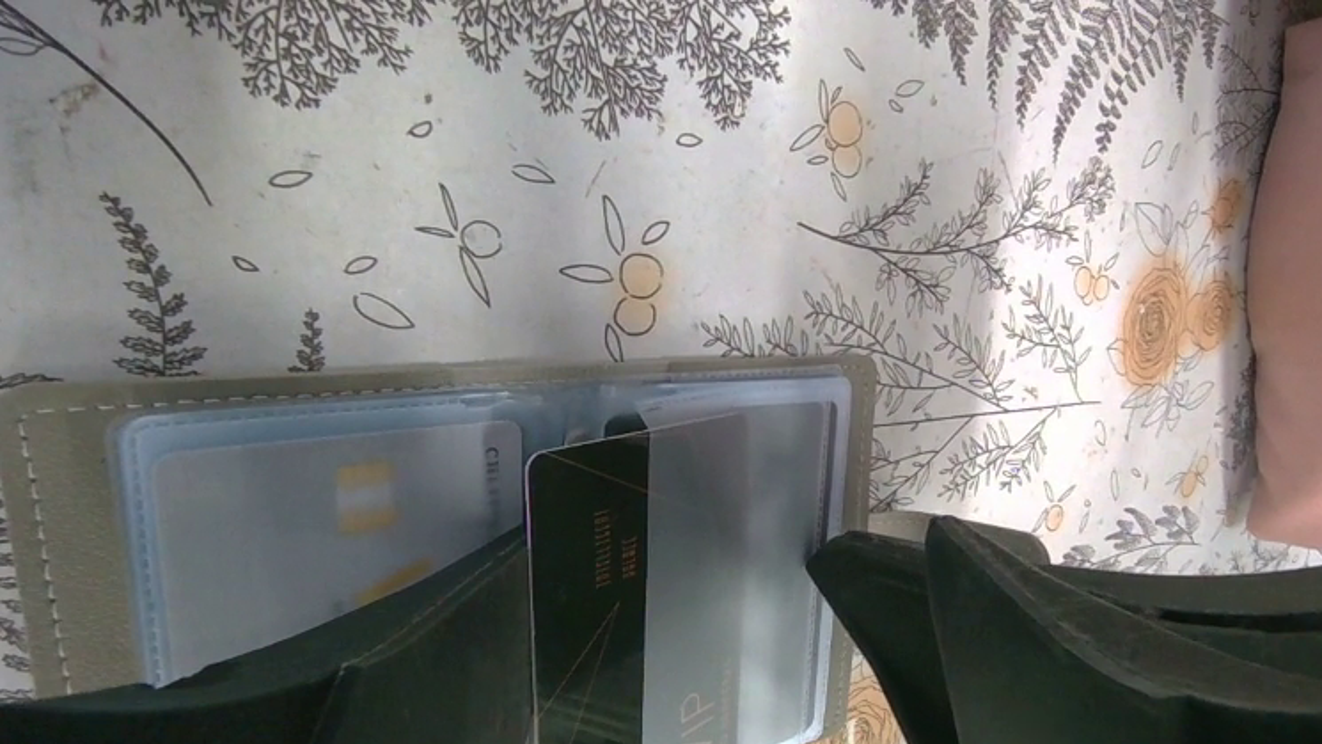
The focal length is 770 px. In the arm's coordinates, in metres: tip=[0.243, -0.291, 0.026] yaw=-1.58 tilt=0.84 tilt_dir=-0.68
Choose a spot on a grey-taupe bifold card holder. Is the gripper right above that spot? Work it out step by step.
Grey-taupe bifold card holder: pixel (236, 510)
Spot straight below the gripper: (713, 512)
Gap right in the picture ~ -0.081 m
Gap up in the picture ~ 0.015 m
Picture right, in the arm's axes = (cos(yaw), sin(yaw)) = (cos(-1.58), sin(-1.58)) = (-0.009, -1.000)
Picture up, in the arm's axes = (-sin(yaw), cos(yaw)) = (1.000, -0.009)
Move = gap right * picture right + gap up * picture up = -0.081 * (-0.009, -1.000) + 0.015 * (1.000, -0.009) = (0.016, 0.081) m
Goal = tip + move = (0.243, -0.291) + (0.016, 0.081) = (0.259, -0.210) m
Distance to move = sqrt(0.016**2 + 0.081**2) = 0.083 m
Lined up (within 0.02 m)? 0.083 >= 0.02, so no
